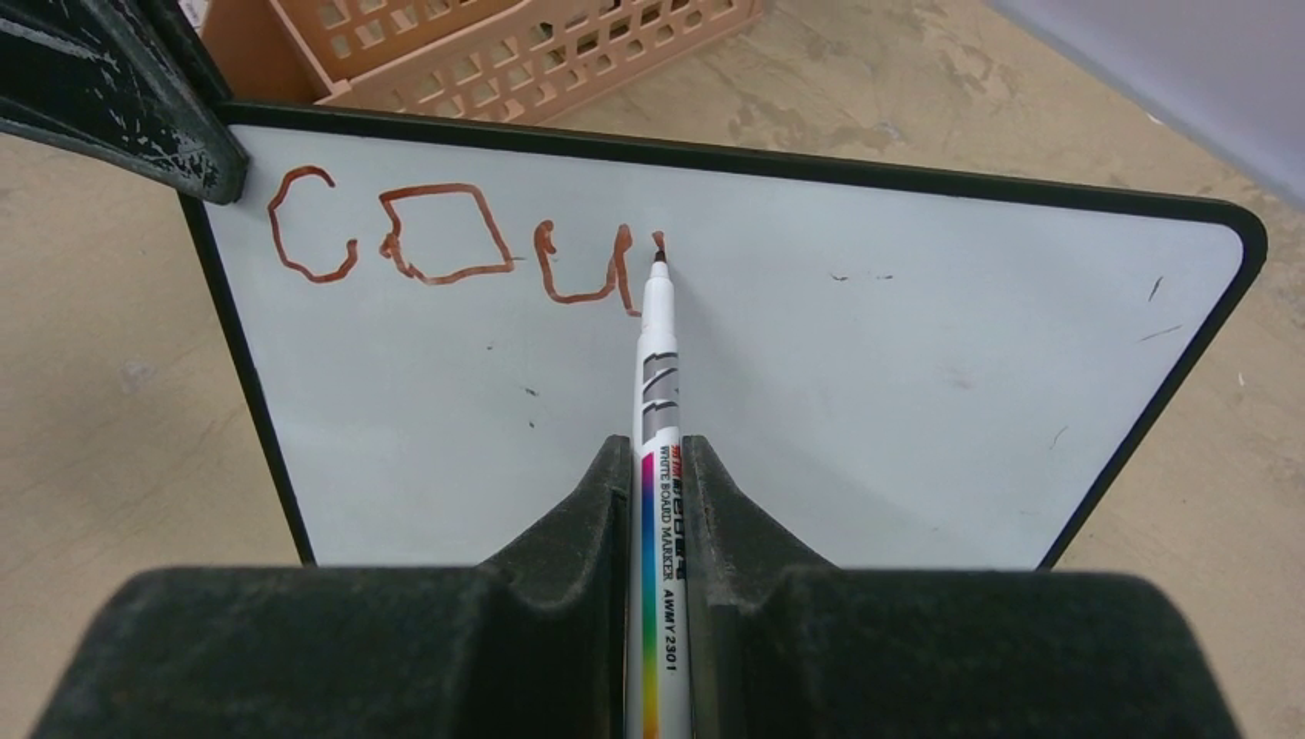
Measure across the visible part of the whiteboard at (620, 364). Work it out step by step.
Actual span ≈ 30.0 cm
Edges: (226, 328), (1155, 414)
Span in pixels = √((1155 - 226)² + (414 - 328)²) = 933 px
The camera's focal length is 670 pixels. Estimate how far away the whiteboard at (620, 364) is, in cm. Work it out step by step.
Distance = focal length · actual span / span in pixels = 670 · 30.0 / 933 = 21.5 cm
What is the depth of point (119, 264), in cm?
33.5
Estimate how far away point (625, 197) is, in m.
0.179
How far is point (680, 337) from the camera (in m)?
0.205
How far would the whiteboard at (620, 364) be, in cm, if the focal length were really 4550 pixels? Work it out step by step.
Distance = focal length · actual span / span in pixels = 4550 · 30.0 / 933 = 146.3 cm
